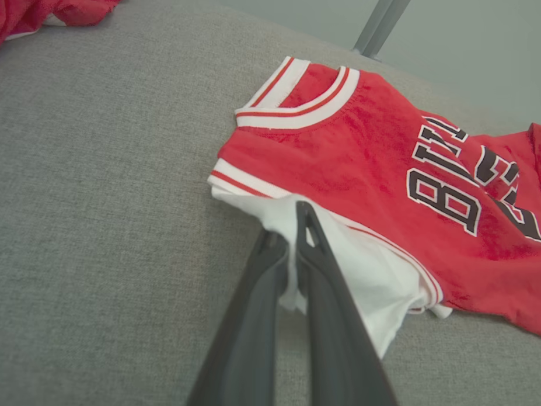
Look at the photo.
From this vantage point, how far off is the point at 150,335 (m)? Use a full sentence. The camera is separated from the point at 150,335 by 0.134 metres.
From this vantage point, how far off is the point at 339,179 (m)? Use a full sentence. The camera is separated from the point at 339,179 by 0.192 metres.
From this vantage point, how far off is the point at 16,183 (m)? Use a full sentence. The camera is separated from the point at 16,183 by 0.147 metres.
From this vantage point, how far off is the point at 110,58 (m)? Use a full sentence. The camera is separated from the point at 110,58 by 0.211 metres.
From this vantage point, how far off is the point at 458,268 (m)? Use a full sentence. The camera is separated from the point at 458,268 by 0.186 metres.
